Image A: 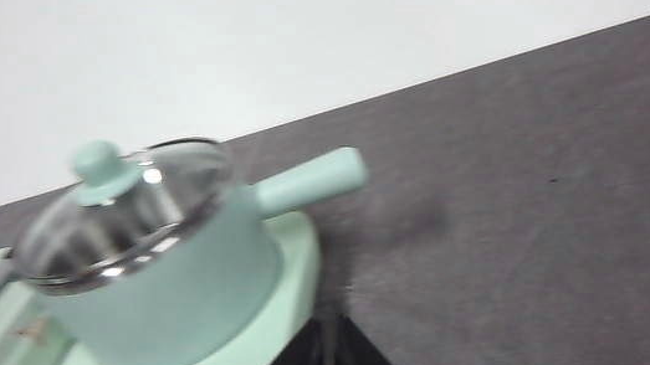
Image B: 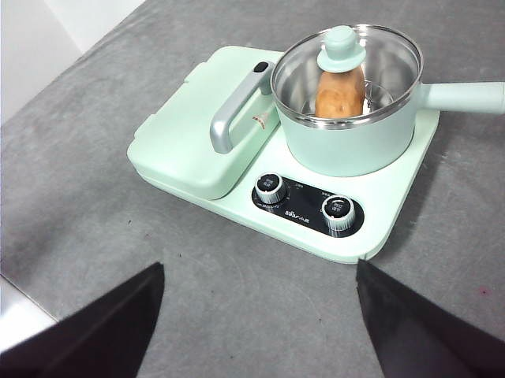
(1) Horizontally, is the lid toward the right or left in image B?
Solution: left
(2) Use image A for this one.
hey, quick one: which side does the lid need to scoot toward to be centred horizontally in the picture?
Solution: right
